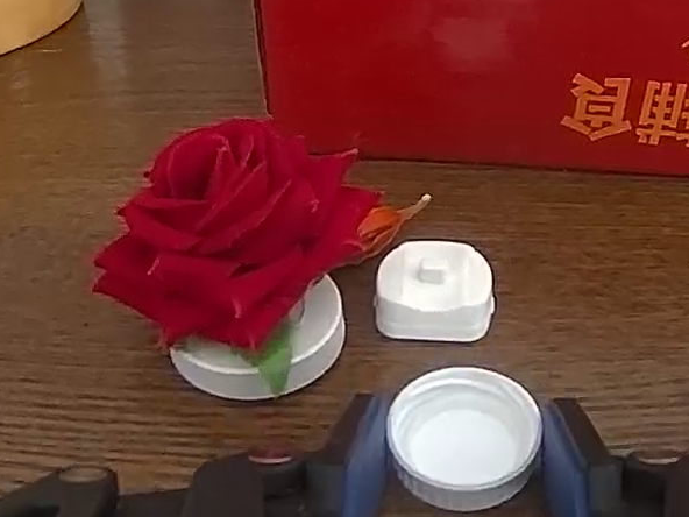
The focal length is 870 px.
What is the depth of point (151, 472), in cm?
16.4
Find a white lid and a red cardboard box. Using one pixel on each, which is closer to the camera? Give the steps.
White lid: at (428, 282), depth ≈ 20.0 cm
Red cardboard box: at (468, 50), depth ≈ 23.3 cm
Comparison: 20.0 < 23.3
Answer: white lid
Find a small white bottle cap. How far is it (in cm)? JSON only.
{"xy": [461, 429], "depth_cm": 15.9}
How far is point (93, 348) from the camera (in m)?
0.19
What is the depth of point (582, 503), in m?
0.11
